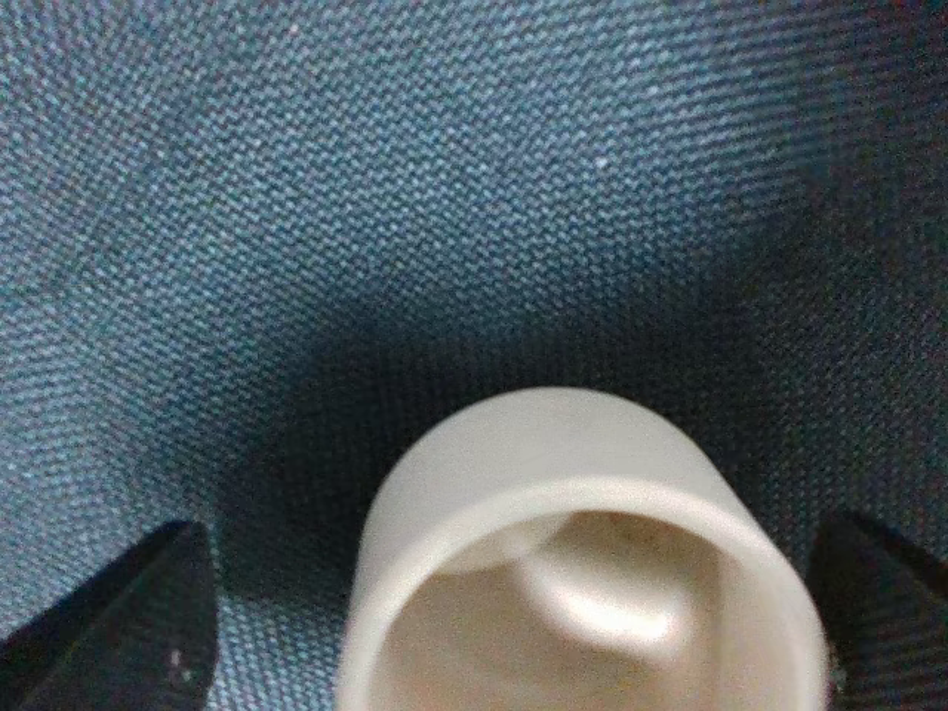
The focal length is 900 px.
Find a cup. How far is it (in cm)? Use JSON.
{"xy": [489, 474], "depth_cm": 10.0}
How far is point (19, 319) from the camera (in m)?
0.126
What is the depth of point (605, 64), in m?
0.120
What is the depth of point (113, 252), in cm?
12.4
